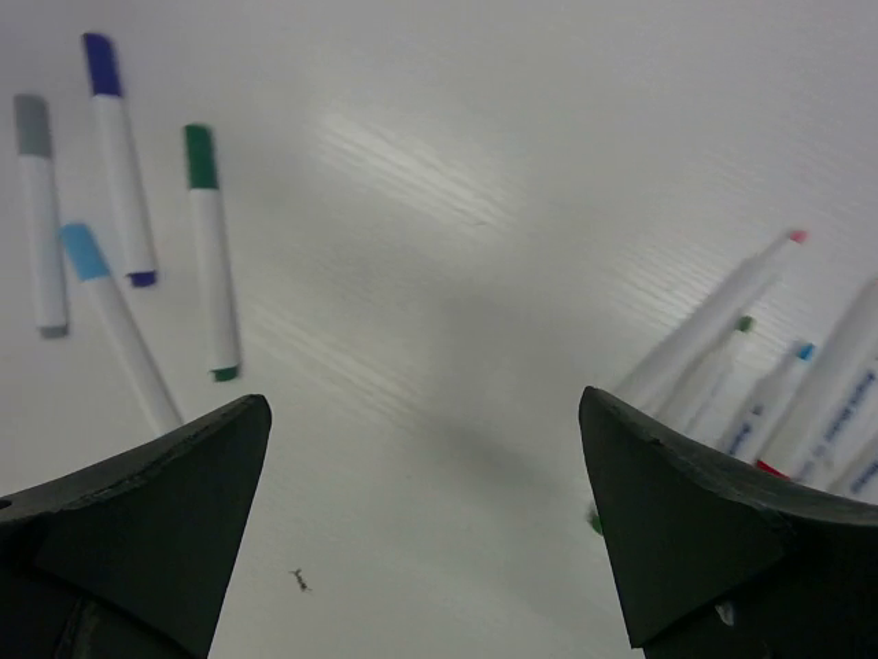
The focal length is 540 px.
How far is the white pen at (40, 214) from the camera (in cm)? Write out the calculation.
True span ≈ 12.1 cm
Edges: (29, 95), (53, 337)
Span in pixels = √((53 - 29)² + (337 - 95)²) = 243 px
Distance = focal length × true span / span in pixels = 540 × 12.1 / 243 = 26.9 cm
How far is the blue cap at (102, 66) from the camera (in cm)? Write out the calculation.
True span ≈ 2.9 cm
Edges: (96, 33), (107, 93)
Span in pixels = √((107 - 96)² + (93 - 33)²) = 61 px
Distance = focal length × true span / span in pixels = 540 × 2.9 / 61 = 25.7 cm
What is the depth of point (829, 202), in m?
0.217
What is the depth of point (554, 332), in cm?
24.0
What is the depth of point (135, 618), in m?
0.084
